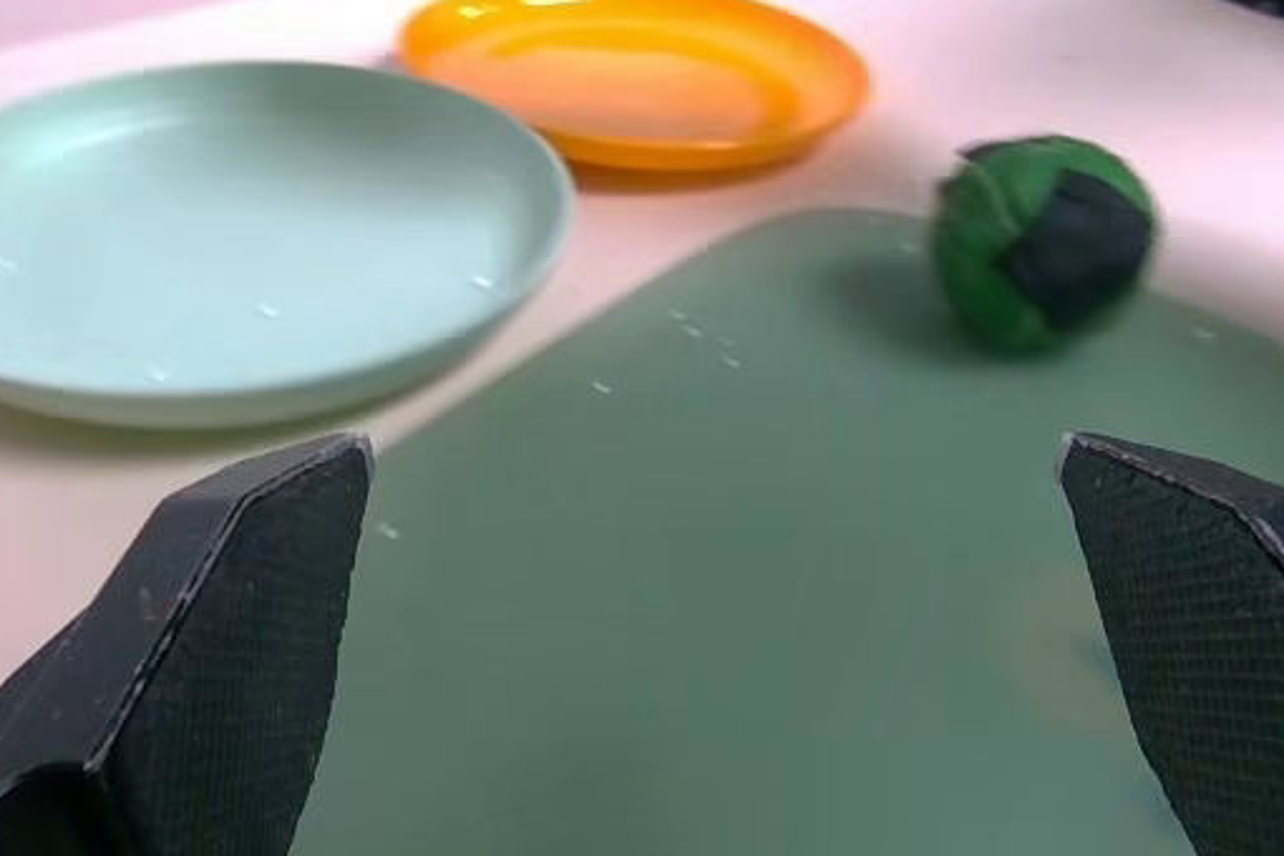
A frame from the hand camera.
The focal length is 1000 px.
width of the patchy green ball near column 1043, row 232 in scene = 55 millimeters
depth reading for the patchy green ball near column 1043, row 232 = 251 millimeters
